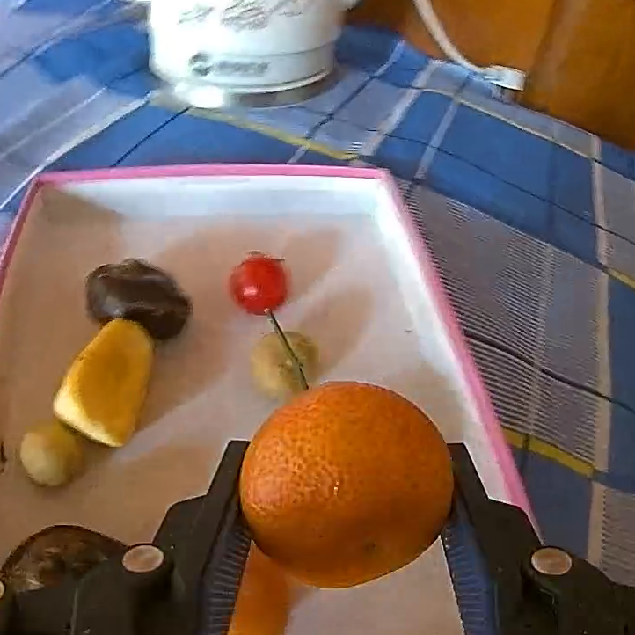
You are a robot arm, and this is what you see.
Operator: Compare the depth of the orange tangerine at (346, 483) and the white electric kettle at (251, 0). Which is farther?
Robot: The white electric kettle.
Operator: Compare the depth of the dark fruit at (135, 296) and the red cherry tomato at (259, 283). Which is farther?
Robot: The red cherry tomato.
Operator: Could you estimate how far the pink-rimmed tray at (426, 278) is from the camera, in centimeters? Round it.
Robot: 23 cm.
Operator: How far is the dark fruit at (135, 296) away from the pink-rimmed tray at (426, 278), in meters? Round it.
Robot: 0.12 m.
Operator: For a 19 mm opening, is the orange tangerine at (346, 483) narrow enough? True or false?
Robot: False.
